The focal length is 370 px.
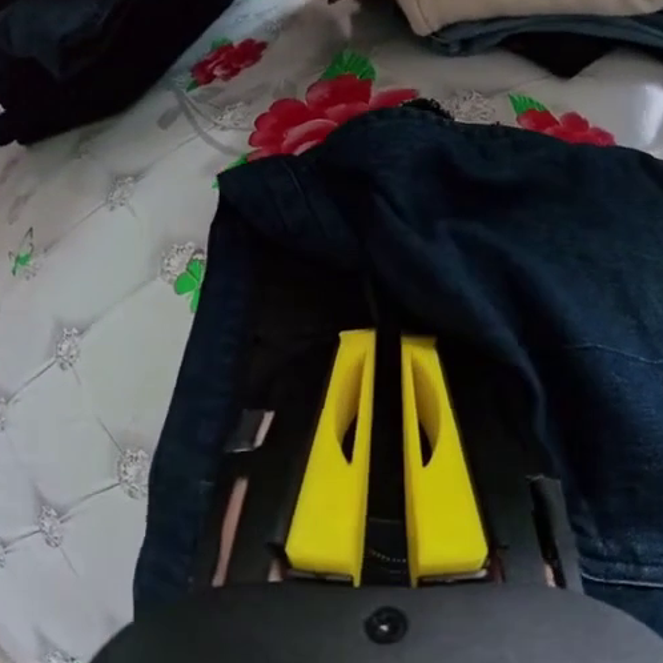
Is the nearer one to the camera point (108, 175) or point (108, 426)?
point (108, 426)

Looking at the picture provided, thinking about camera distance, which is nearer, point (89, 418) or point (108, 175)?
point (89, 418)

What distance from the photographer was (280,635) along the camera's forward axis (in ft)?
0.15

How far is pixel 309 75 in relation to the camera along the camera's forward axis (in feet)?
0.91

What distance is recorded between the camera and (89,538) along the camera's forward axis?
0.720ft

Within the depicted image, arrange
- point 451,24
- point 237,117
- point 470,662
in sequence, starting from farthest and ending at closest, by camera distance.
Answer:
point 237,117 > point 451,24 > point 470,662

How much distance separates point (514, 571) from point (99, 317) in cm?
30.1

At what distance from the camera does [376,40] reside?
0.899 ft

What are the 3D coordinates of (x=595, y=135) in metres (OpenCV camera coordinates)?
(0.184, -0.144, 0.202)

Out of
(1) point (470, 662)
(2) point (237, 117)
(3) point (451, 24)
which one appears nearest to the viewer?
(1) point (470, 662)

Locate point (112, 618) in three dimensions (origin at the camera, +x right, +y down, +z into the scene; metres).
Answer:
(-0.169, 0.203, 0.201)

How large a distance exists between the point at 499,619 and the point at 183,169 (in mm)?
329

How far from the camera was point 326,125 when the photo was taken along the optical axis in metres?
0.26

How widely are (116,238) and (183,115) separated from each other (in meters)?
0.13

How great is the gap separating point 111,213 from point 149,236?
6.3 cm

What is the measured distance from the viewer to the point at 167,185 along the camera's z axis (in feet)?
0.92

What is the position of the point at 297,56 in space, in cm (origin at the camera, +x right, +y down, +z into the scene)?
(-4.0, -24.8, 29.0)

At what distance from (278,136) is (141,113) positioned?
0.601ft

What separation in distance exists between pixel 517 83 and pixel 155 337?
32.5cm

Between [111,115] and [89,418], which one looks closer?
[89,418]

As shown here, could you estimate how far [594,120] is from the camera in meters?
0.20

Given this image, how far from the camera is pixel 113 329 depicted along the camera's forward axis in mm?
254

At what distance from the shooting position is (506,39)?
0.23 m
